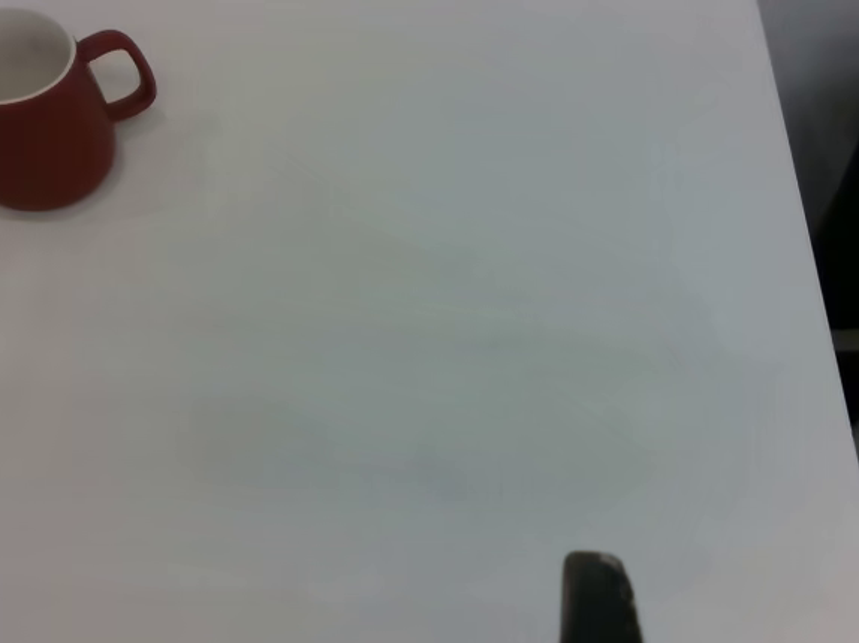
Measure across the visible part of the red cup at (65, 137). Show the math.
True size ~ 10.1 cm
Endpoints: (65, 32), (65, 205)
Size in pixels = 205 - 32 = 173 px
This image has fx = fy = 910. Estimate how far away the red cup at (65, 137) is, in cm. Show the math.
Depth = focal length * true size / size in pixels = 910 * 10.1 / 173 = 53.1 cm
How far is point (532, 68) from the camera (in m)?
0.663
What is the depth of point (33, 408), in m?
0.498
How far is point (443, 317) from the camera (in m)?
0.549
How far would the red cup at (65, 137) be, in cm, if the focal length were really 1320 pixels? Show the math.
Depth = focal length * true size / size in pixels = 1320 * 10.1 / 173 = 77.1 cm
